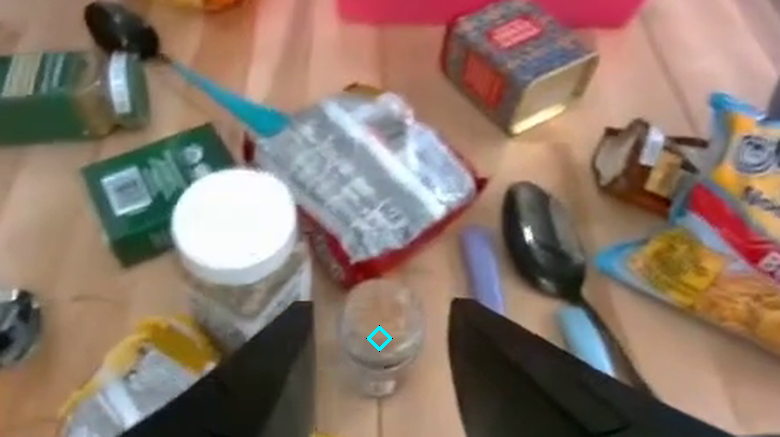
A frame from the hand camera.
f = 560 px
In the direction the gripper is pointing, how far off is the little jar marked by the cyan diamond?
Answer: 109 millimeters
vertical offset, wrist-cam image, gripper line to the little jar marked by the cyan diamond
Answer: down by 67 millimeters
